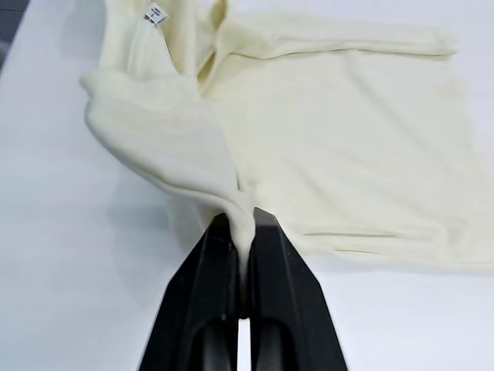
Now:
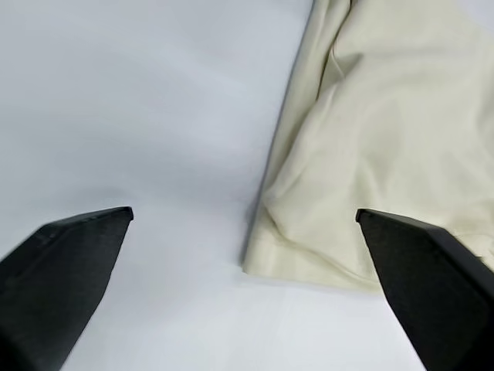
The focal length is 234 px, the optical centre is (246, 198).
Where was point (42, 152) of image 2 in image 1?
[54, 192]
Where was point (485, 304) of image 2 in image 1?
on the gripper
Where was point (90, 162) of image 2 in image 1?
[81, 191]
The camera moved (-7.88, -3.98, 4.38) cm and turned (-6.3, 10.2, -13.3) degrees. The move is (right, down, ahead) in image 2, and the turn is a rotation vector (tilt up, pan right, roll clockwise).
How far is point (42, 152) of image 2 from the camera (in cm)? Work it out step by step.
Same point in image 1: (54, 192)
Lens distortion: small
Without the rotation = (54, 192) rotated by (6.3, -10.2, 13.3) degrees = (-22, 103)
Disparity in x = -22 - 42 = -64 px
Pixels from centre = -22 - 246 = -268 px
Depth = (focal length * move right - pixels from centre * move ahead) / disparity = (234 * (-7.88) - (-268) * 4.38) / (-64) = (-1843.92 - (-1173.84)) / (-64) = -670.08 / (-64) = 10.5 cm
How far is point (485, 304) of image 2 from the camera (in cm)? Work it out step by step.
Same point in image 1: it moves with the camera, so can't triangulate
Depth: about 4.8 cm
